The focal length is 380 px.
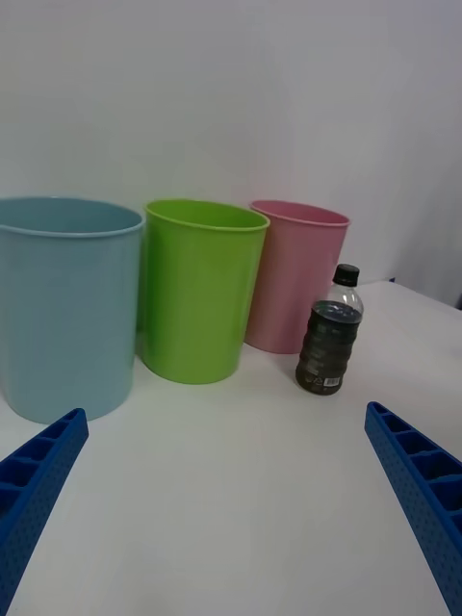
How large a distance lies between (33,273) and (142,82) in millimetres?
302

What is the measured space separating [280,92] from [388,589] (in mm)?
646

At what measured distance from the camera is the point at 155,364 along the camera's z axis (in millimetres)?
499

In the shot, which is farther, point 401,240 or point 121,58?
point 401,240

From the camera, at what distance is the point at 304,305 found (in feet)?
1.901

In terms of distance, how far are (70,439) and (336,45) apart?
72.9 cm

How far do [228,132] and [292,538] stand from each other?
1.754 ft

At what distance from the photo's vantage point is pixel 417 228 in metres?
1.051

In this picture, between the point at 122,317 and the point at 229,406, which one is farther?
the point at 229,406

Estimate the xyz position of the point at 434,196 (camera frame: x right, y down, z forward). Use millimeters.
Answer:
(565, -312, 1036)

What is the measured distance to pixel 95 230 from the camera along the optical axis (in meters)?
0.470

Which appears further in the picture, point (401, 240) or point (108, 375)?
point (401, 240)

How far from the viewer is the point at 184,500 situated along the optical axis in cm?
33.3

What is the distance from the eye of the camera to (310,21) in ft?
1.892

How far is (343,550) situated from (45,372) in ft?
1.026

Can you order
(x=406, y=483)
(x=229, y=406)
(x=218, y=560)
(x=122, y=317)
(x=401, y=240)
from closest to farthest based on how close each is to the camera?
(x=406, y=483) < (x=218, y=560) < (x=122, y=317) < (x=229, y=406) < (x=401, y=240)

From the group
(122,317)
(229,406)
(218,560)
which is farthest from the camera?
(229,406)

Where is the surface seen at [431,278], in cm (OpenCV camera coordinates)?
(65.7, -10.2, 122.4)

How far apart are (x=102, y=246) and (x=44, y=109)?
0.717 ft

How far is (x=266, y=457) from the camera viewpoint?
395mm

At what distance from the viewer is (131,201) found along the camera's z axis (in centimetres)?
53.3

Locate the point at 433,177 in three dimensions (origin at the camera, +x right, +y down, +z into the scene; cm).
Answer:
(54.1, -35.1, 99.5)

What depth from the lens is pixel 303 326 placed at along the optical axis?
59.8 centimetres
